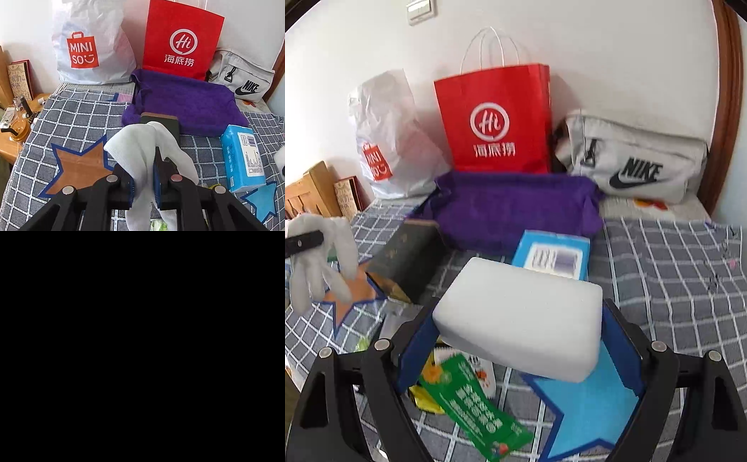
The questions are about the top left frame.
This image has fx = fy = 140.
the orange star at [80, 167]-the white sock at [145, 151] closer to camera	the white sock
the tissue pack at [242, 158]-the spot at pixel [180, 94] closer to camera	the tissue pack at [242, 158]
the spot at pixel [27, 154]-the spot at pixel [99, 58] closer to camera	the spot at pixel [27, 154]
